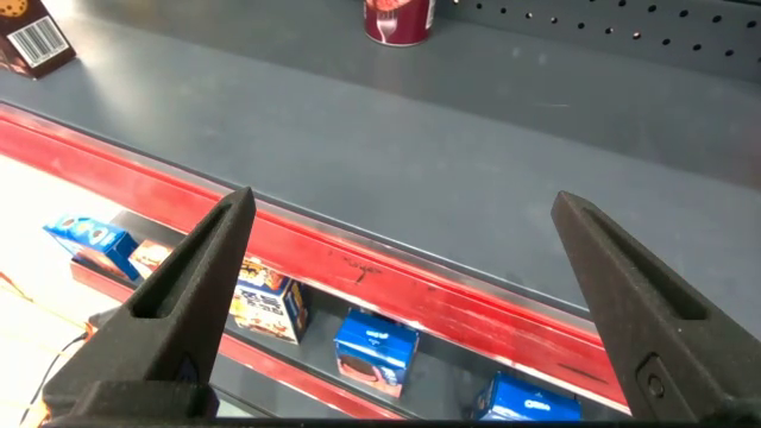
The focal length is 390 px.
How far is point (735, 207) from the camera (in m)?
0.269
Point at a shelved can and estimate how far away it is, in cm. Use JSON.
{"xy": [398, 18], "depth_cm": 38.6}
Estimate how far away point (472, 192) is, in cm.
28.6
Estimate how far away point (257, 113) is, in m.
0.337
